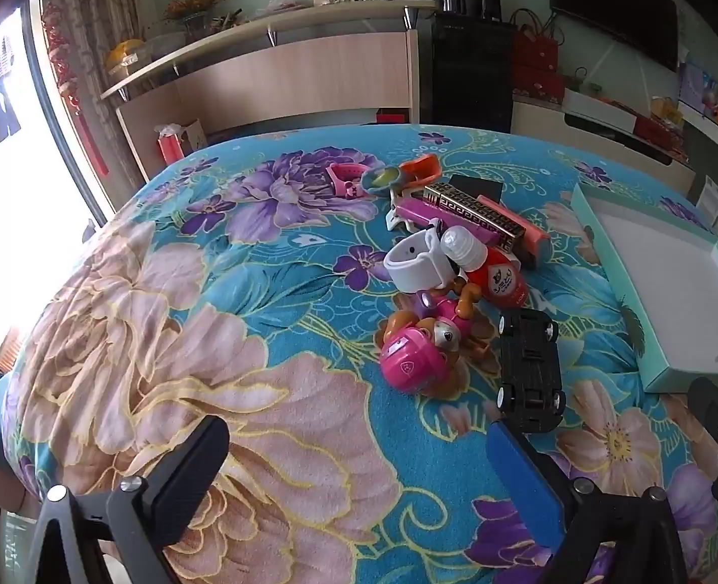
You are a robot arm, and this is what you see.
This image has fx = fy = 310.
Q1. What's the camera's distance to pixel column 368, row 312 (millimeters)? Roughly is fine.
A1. 193 mm

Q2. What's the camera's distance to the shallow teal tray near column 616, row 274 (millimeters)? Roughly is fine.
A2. 184 mm

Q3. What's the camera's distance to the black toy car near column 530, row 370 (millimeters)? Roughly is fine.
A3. 134 mm

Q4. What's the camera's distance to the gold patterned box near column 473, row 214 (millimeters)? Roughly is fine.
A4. 202 mm

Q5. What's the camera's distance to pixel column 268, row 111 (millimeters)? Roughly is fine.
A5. 1340 mm

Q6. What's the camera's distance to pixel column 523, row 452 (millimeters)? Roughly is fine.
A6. 76 mm

